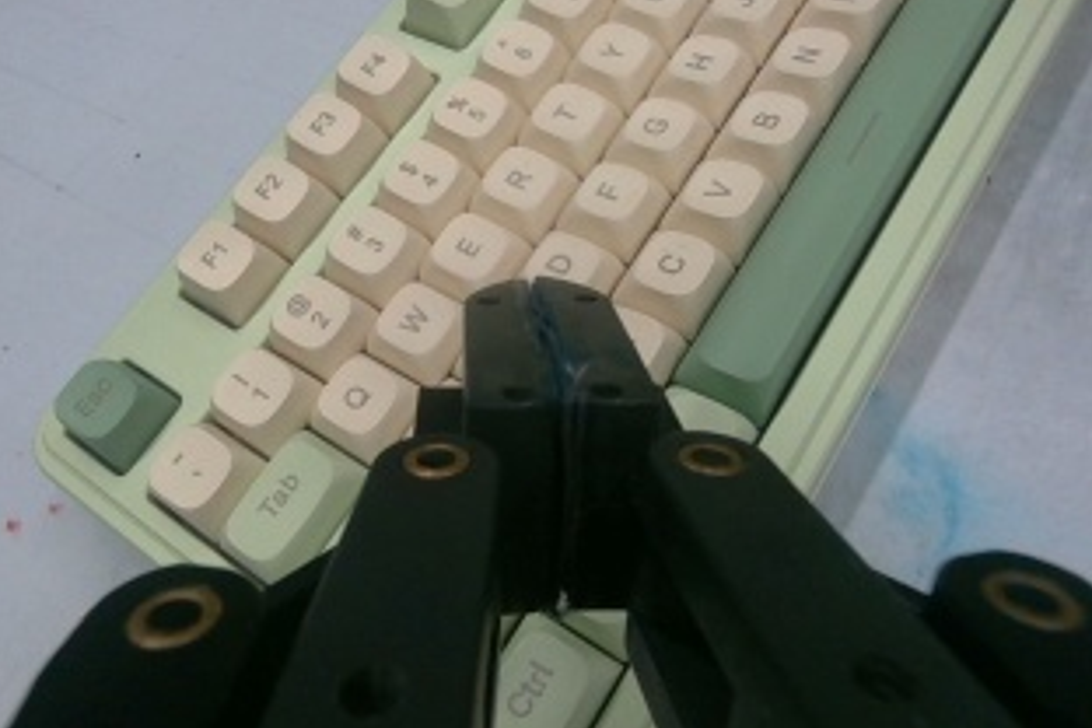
Q1. Which vertical line of a 3x3 composition grid lies closer to the green key @ (110, 407): left or right?
A1. left

Q2. In the camera's view, which way would the green key @ (110, 407) need to slide to line up with the green space bar: left or right?
A2. right

Q3. Suppose the green space bar and a cup placed at the exact middle of the image trade positions. Which way does the cup travel, left or right?
A3. right

